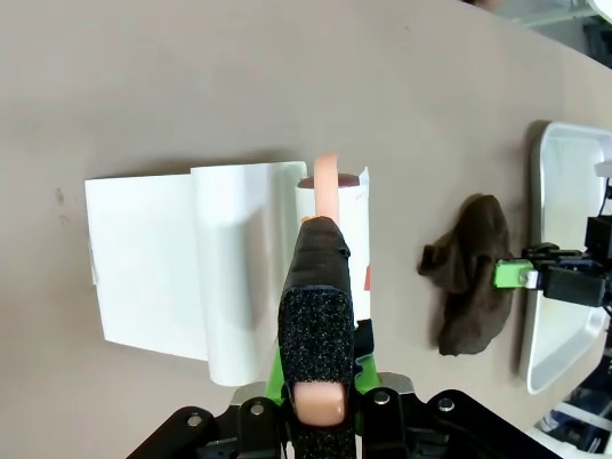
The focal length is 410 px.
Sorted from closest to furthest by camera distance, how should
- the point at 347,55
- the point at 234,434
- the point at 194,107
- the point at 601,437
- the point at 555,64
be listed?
the point at 234,434
the point at 194,107
the point at 347,55
the point at 555,64
the point at 601,437

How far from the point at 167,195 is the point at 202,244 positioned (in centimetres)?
4.0

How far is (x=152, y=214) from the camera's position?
0.21m

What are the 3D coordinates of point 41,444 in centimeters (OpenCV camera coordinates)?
(-18.4, 15.5, 22.3)

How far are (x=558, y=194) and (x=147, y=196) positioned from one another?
0.51m

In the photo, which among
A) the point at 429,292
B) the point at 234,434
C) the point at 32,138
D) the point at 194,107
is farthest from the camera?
the point at 429,292

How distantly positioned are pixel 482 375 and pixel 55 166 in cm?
48.5

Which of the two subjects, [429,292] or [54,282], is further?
[429,292]

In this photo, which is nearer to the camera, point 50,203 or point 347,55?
point 50,203

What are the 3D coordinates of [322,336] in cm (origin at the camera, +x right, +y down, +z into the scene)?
(0.4, 2.6, 9.8)

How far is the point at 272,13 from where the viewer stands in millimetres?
268

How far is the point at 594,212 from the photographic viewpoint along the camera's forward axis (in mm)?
571

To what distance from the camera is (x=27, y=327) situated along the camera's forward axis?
0.21 meters

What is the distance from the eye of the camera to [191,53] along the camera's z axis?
244mm

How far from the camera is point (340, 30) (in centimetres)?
29.8

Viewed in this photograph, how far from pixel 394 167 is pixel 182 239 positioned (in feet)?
0.66

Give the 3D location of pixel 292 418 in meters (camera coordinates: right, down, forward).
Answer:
(-0.003, 0.050, 0.103)

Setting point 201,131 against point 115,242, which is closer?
point 115,242

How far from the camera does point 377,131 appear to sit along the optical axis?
1.068 feet

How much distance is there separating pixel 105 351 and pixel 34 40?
20.3cm

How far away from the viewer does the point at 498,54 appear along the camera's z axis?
0.40 meters

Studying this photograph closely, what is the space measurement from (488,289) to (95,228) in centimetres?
33.1

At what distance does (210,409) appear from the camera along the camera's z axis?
0.28 m
